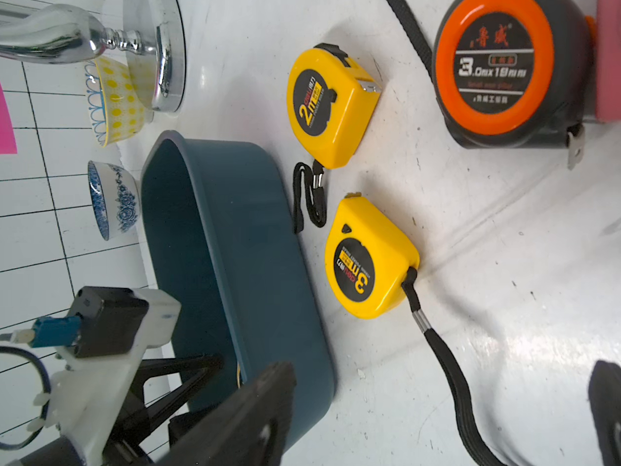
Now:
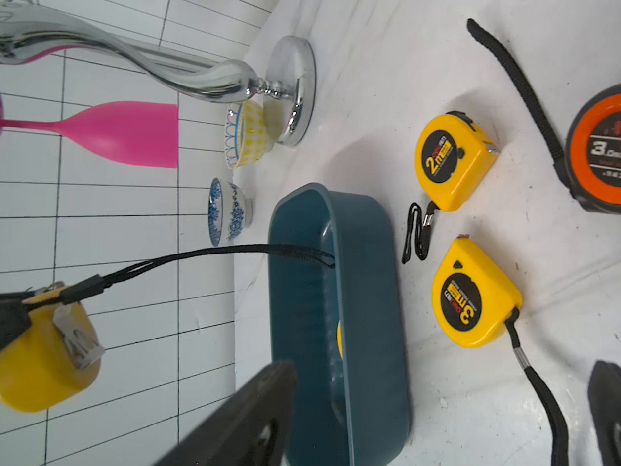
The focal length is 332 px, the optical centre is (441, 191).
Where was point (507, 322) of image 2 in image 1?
[404, 285]
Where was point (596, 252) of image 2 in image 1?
[489, 195]
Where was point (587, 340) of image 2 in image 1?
[487, 291]
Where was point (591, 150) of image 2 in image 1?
[458, 71]
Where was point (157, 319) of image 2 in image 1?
hidden
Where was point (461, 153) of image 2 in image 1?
[333, 95]
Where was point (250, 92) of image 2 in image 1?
[97, 47]
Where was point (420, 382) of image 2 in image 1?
[337, 356]
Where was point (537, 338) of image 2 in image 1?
[440, 296]
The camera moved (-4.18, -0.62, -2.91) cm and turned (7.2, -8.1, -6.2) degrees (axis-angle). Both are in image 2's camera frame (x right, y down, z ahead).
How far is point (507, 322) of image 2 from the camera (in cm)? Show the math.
In image 1: (404, 285)
Lens distortion: small, but non-square pixels can throw off triangulation
Depth: about 20.3 cm
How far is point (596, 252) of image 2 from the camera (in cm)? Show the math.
In image 1: (489, 195)
Lens distortion: small
Corrected for the turn = (489, 195) rotated by (-7.2, 8.1, 6.2) degrees = (536, 246)
Parallax in x = 536 - 596 = -60 px
Pixels from centre = 536 - 441 = 95 px
Depth = (focal length * move right - pixels from centre * move ahead) / parallax = (332 * (-4.18) - 95 * (-2.91)) / (-60) = (-1387.76 - (-276.45)) / (-60) = -1111.31 / (-60) = 18.5 cm
